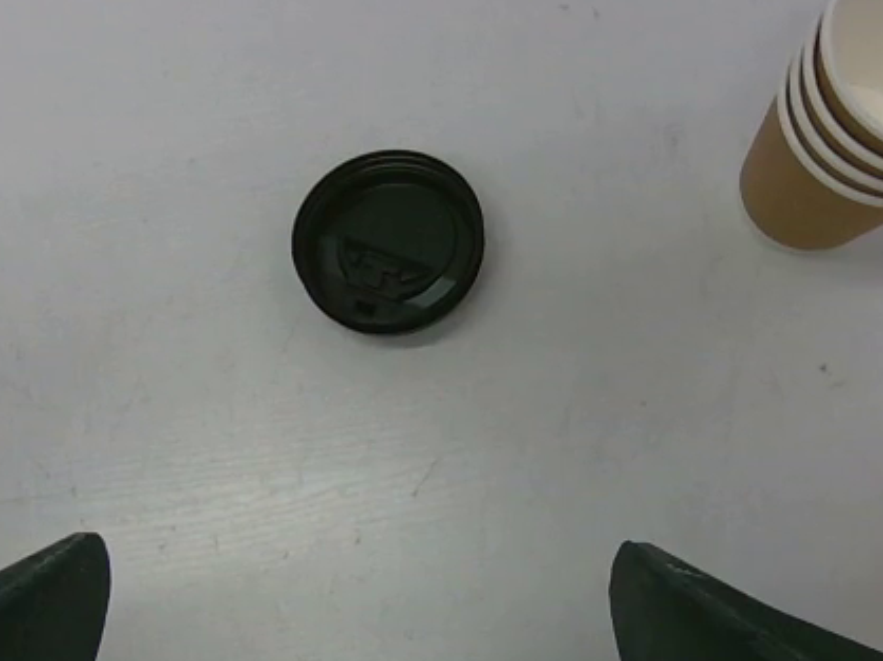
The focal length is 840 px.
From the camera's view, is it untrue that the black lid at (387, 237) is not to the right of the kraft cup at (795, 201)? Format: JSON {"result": "no"}
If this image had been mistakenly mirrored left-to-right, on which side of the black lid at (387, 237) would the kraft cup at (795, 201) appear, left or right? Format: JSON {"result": "left"}
